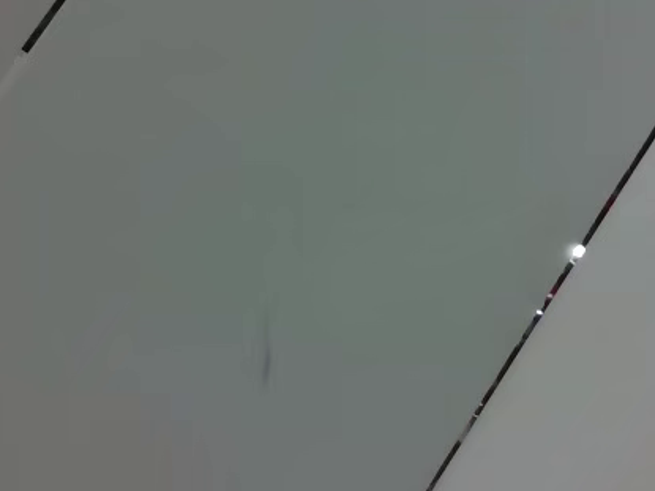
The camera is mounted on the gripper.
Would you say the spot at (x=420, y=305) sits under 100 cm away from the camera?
yes
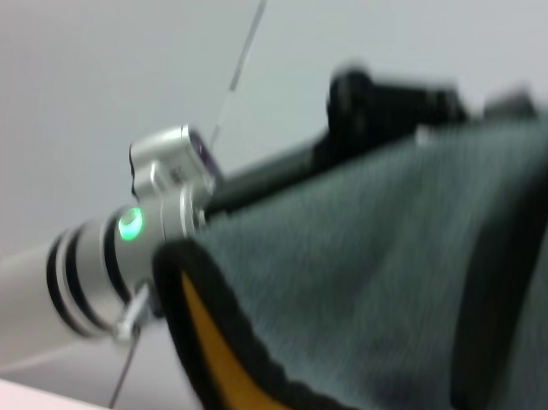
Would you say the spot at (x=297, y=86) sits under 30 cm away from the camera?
no
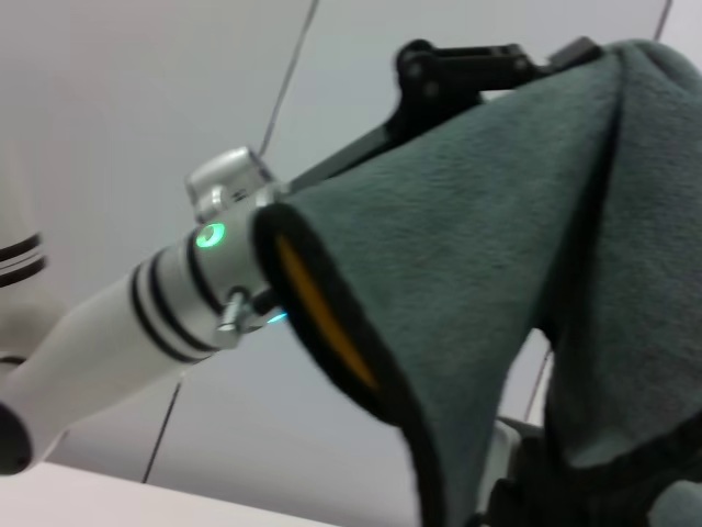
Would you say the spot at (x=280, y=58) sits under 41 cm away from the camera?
no
